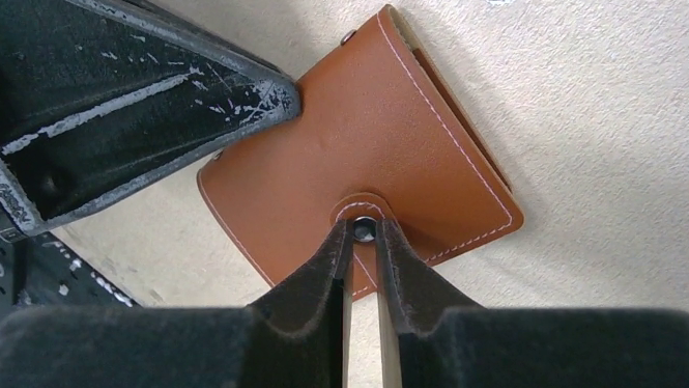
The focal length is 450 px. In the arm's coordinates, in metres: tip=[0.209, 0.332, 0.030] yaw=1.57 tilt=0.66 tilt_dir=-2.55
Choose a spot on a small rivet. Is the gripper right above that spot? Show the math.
Small rivet: at (365, 223)
Spot straight below the gripper: (388, 202)
Gap right in the picture ≈ 0.000 m
Gap up in the picture ≈ 0.002 m
Picture right, in the arm's axes = (cos(yaw), sin(yaw)) = (cos(1.57), sin(1.57)) = (0.001, 1.000)
Picture up, in the arm's axes = (-sin(yaw), cos(yaw)) = (-1.000, 0.001)
Move = gap right × picture right + gap up × picture up = 0.000 × (0.001, 1.000) + 0.002 × (-1.000, 0.001) = (-0.002, 0.000) m
Target = tip + move = (0.209, 0.332) + (-0.002, 0.000) = (0.207, 0.332) m
Length of the move = √((-0.002)² + 0.000²) = 0.002 m
Lined up (within 0.02 m)? 0.002 < 0.02, so yes
